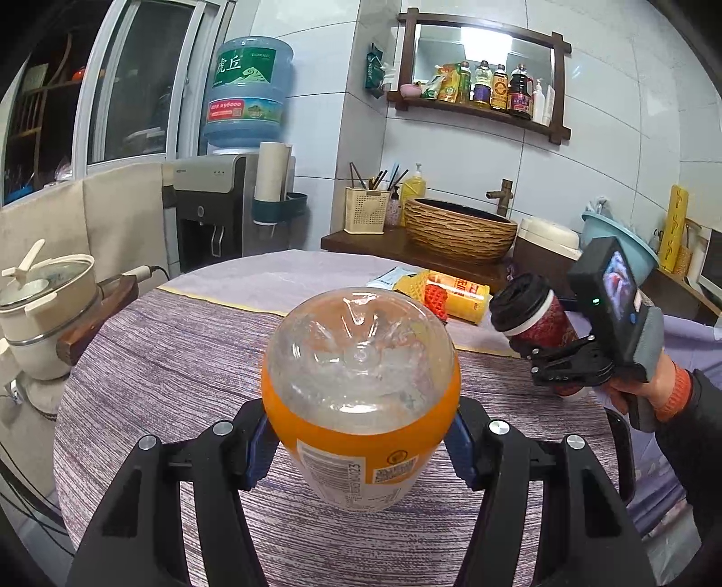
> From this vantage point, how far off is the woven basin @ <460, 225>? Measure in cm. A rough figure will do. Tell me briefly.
Around 71 cm.
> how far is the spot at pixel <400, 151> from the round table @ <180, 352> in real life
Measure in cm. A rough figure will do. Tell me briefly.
It's about 113 cm.
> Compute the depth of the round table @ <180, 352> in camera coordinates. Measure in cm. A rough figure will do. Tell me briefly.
Around 29 cm.
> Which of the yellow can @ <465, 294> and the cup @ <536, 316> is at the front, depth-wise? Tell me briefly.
The cup is closer to the camera.
